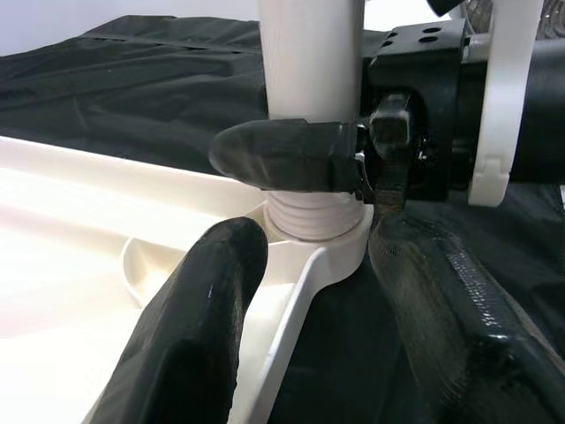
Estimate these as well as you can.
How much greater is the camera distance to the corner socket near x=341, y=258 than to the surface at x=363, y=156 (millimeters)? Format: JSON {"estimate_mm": 68}
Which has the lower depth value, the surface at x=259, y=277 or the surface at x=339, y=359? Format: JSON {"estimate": "surface at x=259, y=277"}
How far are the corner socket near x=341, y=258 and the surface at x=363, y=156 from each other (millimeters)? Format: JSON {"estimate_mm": 81}
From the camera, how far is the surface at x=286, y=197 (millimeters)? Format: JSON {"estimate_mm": 165}
